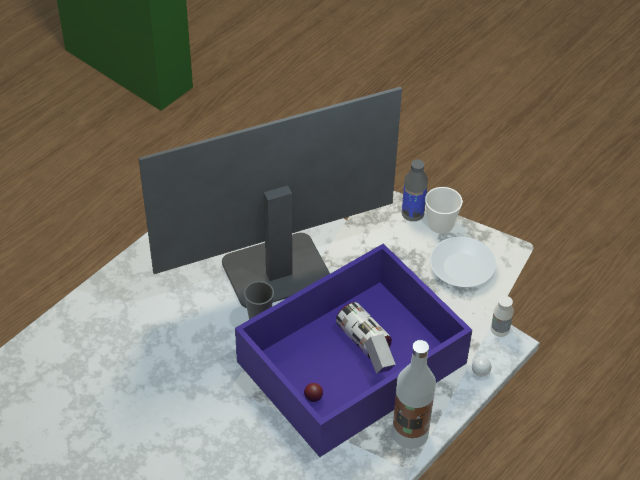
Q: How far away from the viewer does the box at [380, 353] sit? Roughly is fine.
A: 2.7 m
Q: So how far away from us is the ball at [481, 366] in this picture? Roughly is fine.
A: 2.8 m
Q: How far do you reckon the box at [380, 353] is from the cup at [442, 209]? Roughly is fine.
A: 0.5 m
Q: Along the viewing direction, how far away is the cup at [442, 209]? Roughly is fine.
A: 3.1 m
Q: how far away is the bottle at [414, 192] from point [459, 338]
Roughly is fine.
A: 0.4 m
